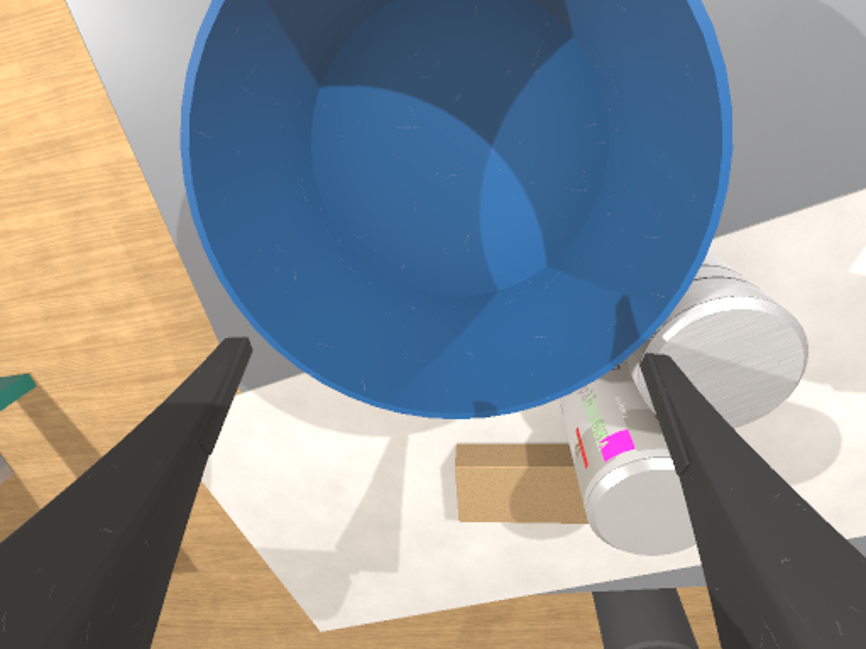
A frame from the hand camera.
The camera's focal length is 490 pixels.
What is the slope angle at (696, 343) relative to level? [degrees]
Approximately 0 deg
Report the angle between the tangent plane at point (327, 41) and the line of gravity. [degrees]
Approximately 12 deg
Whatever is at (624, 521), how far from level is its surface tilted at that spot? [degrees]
Approximately 0 deg
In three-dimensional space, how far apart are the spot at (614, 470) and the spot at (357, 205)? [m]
Approximately 0.216 m
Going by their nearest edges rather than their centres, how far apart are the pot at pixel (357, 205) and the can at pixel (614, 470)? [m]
Approximately 0.062 m
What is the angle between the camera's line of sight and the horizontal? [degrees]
Approximately 63 deg
